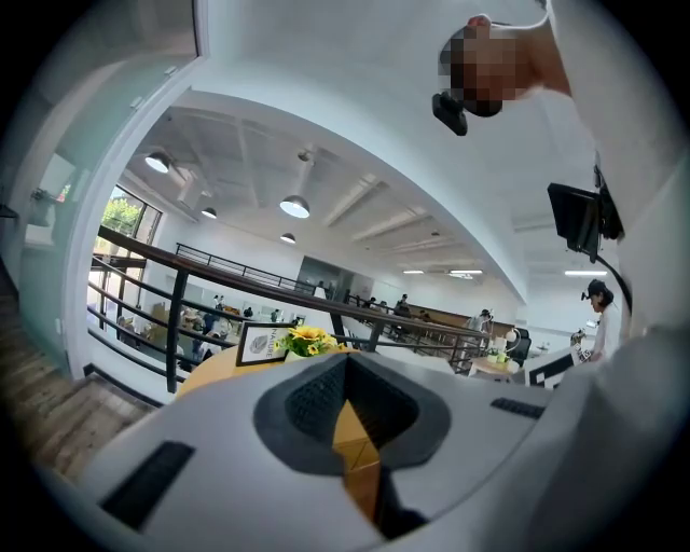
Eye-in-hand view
In this photo, does pixel <428, 236> lie less than 2.3 m from the point the shot was taken from? (Y/N) N
Estimate the distance from the camera to pixel <380, 124>. A rough figure will do. 1.0 m
Would you say pixel <469, 314> lies more than 2 m from where the camera is? (Y/N) Y
Estimate depth: pixel <292, 250>. A rough figure will do. 5.3 m
Estimate how far pixel <316, 258> lies from pixel <380, 124> in the physical scene. A rough figure will do. 4.6 m
